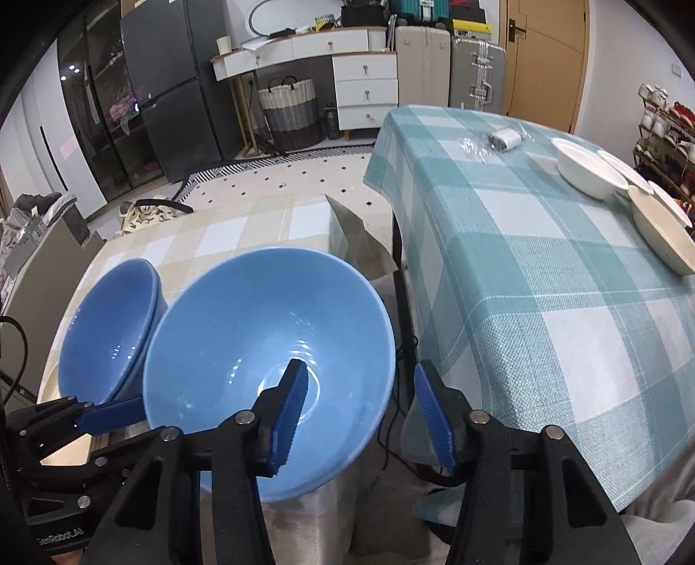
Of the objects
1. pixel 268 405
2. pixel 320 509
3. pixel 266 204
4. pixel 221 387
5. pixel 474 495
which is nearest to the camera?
pixel 474 495

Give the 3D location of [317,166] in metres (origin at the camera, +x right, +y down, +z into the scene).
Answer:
(-0.214, -0.678, 1.221)

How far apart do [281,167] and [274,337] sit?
1.34 metres

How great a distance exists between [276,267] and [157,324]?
10.7 centimetres

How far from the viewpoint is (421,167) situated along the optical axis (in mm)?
269

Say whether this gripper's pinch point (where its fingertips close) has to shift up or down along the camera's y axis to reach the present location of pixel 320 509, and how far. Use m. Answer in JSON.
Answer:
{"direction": "down", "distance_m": 0.122}

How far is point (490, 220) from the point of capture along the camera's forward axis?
0.20 metres

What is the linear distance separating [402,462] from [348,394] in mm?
393

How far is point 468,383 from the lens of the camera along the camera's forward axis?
6.90 inches

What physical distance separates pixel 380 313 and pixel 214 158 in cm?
176.0

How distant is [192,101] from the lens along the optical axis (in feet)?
3.21

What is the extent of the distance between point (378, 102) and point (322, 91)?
383mm

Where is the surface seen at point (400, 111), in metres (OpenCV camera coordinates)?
(0.081, -0.376, 0.429)

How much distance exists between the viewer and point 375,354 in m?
0.15

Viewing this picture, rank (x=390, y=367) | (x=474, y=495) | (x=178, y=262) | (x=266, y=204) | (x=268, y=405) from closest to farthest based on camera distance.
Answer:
(x=474, y=495) < (x=268, y=405) < (x=390, y=367) < (x=178, y=262) < (x=266, y=204)

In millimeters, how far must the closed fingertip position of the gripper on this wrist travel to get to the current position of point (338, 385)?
60

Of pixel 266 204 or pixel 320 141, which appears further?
pixel 320 141

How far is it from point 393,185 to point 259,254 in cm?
38.2

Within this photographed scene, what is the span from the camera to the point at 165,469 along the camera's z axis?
1.89 inches

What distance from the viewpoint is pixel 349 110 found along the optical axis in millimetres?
1234

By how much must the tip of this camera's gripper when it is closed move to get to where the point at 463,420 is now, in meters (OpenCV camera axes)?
(0.032, 0.002, -0.055)

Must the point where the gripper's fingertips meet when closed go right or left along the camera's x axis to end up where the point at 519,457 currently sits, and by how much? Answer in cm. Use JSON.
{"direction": "right", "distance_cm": 4.9}

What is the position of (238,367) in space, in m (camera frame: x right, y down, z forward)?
(-0.099, 0.055, 0.196)

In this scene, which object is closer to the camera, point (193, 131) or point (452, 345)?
point (452, 345)

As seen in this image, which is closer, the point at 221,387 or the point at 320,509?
the point at 320,509

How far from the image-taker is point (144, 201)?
2.982 ft

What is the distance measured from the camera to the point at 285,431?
0.08 metres
